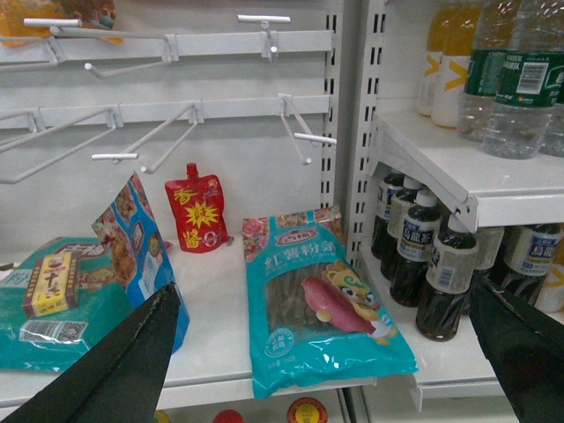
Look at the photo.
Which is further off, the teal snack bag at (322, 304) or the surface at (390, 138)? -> surface at (390, 138)
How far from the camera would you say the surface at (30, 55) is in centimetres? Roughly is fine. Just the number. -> 51
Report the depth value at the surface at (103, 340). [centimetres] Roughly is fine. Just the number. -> 8
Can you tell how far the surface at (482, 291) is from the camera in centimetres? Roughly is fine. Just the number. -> 9
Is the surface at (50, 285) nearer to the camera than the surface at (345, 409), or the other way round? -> surface at (50, 285)
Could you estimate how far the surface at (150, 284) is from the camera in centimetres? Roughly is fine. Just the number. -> 44
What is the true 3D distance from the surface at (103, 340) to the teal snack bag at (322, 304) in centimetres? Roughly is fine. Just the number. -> 44
